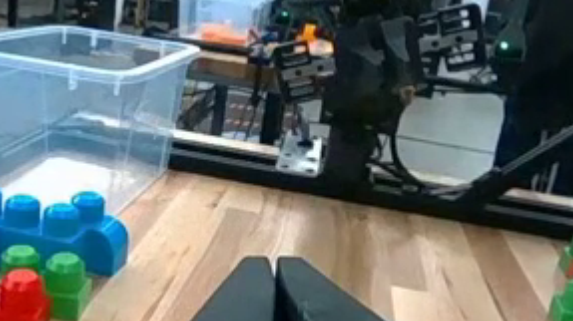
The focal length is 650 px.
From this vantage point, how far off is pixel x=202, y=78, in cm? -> 182.9 centimeters.
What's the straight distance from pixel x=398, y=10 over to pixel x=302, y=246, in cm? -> 25.9 centimeters.
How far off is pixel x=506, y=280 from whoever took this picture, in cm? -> 62.2 centimeters.
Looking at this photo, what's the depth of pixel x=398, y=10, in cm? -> 67.6 centimeters.
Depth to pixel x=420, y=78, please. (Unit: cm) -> 68.0 centimeters.
